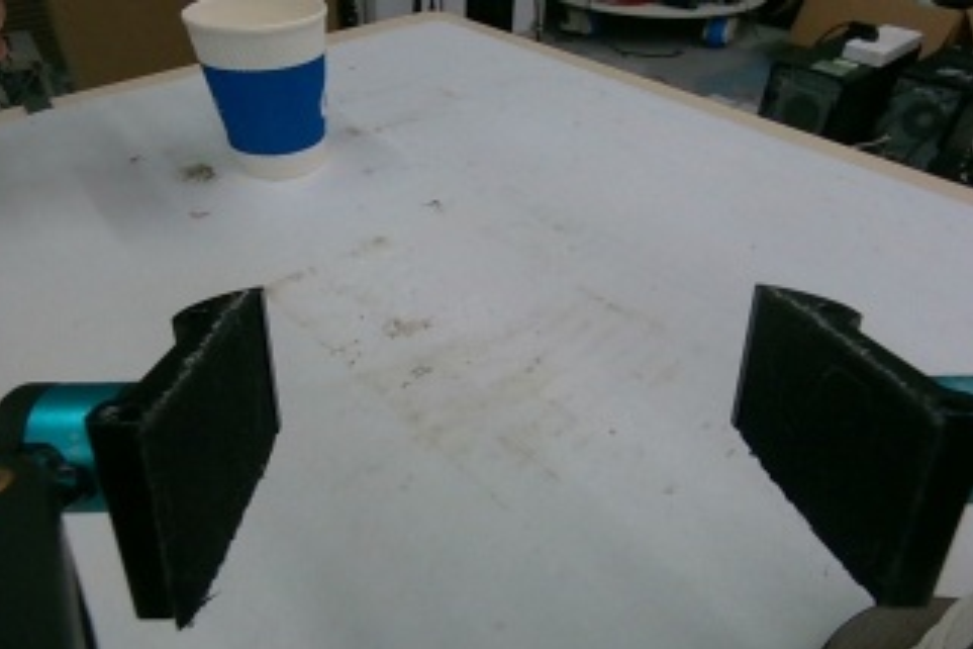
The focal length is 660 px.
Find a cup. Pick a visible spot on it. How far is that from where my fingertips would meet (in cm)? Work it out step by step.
Where the fingertips would meet: pixel (507, 401), depth ~ 11.2 cm
Cup: pixel (256, 37), depth ~ 35.1 cm
Ahead = object depth - fingertip depth = 35.1 - 11.2 = 23.9 cm
Right of the fingertips ~ -11.5 cm
Down from the fingertips ~ -18.0 cm
Total distance = sqrt(ahead**2 + right**2 + down**2) = sqrt(23.9**2 + (-11.5)**2 + (-18.0)**2) = 32.1 cm
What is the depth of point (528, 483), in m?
0.24
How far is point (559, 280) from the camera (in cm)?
33.2
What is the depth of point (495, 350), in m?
0.29
